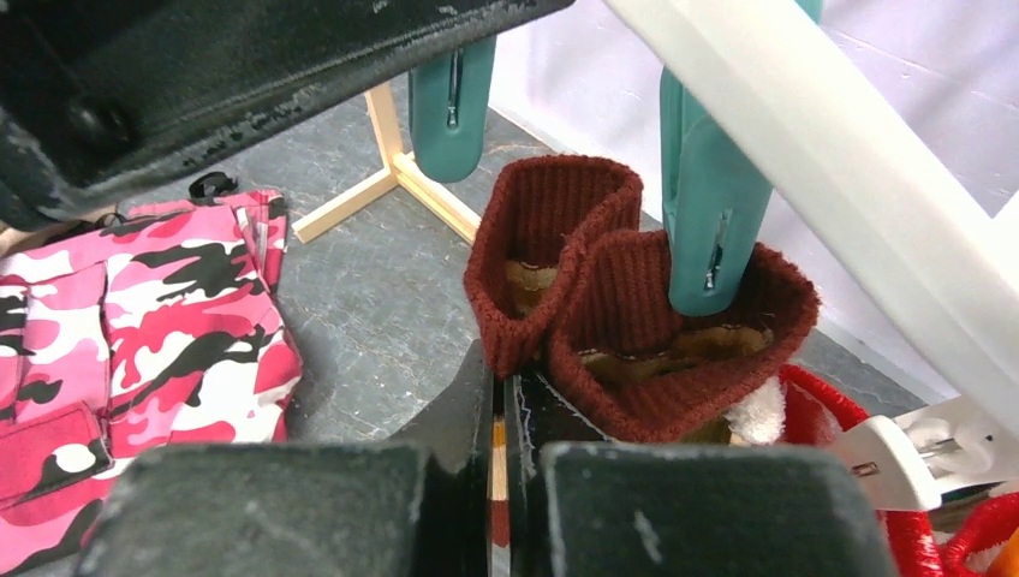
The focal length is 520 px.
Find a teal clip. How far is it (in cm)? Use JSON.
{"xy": [451, 81], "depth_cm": 9.6}
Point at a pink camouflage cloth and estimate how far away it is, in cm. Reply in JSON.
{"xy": [150, 360], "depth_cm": 45.3}
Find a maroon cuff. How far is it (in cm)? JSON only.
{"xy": [564, 201], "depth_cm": 14.2}
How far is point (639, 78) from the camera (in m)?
0.530
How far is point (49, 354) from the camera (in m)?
0.461
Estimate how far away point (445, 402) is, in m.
0.097
